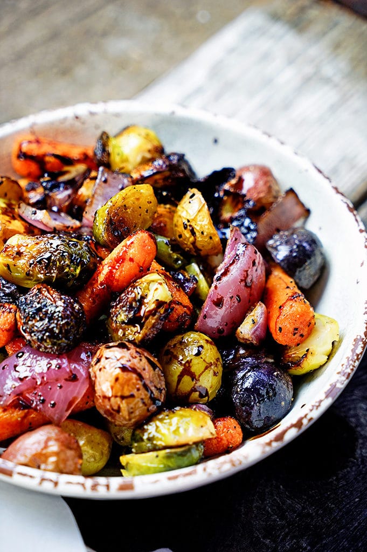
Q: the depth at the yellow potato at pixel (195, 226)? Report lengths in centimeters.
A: 41.2cm.
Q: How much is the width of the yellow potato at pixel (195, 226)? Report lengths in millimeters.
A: 20mm.
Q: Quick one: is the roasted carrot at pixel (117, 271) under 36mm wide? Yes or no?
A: Yes.
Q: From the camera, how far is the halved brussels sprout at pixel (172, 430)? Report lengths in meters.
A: 0.353m.
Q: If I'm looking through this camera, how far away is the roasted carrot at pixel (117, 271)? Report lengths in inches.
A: 15.2in.
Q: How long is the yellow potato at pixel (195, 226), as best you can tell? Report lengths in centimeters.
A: 3.3cm.
